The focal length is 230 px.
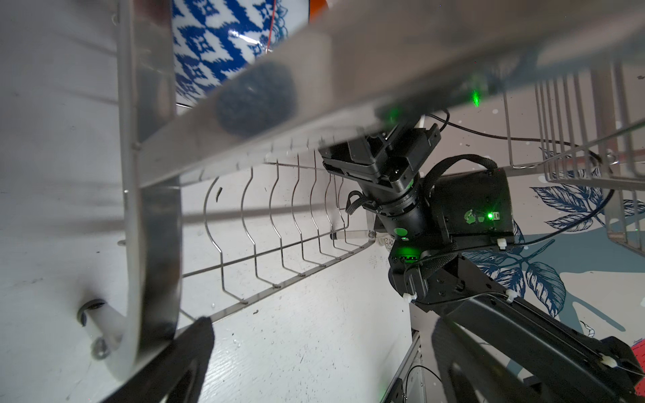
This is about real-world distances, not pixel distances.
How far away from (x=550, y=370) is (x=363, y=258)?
0.304 m

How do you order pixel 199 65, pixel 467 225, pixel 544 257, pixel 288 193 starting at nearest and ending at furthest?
pixel 199 65
pixel 467 225
pixel 288 193
pixel 544 257

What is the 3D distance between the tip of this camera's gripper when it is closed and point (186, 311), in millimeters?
175

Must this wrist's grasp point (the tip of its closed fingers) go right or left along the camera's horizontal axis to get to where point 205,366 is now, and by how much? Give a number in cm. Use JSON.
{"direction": "left", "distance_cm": 4.5}

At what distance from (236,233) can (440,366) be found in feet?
0.724

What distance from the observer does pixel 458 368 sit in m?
0.077

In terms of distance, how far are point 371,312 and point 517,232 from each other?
0.459 m

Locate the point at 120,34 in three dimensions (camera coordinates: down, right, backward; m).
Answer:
(-0.047, -0.062, -0.069)

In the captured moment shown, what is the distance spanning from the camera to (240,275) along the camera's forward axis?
25.5 cm

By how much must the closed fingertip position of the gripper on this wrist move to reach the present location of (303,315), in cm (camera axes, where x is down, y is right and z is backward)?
(11.2, -2.6, -23.7)

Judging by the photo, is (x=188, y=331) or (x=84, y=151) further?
(x=84, y=151)

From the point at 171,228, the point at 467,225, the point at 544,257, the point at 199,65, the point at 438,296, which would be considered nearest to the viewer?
the point at 171,228

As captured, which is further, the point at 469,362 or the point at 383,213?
the point at 383,213

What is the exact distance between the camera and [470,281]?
25.4cm

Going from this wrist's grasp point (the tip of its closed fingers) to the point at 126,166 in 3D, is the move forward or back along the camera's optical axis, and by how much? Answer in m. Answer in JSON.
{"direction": "back", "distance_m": 0.029}

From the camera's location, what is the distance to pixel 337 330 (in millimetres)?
397

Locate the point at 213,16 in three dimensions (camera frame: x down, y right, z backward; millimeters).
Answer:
(-83, -54, -112)

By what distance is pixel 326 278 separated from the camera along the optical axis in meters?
0.383

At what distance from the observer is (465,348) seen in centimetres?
7.4

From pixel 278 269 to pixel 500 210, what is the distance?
0.818 ft

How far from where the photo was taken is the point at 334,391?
37.2 centimetres

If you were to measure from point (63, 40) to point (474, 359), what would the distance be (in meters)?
0.290

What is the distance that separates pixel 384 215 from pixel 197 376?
19.8 centimetres

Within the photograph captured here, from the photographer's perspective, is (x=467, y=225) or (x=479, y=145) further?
(x=479, y=145)

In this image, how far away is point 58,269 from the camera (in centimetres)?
14.9

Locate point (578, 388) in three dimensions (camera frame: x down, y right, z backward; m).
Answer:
(0.177, 0.253, -0.223)

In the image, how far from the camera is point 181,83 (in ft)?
0.451
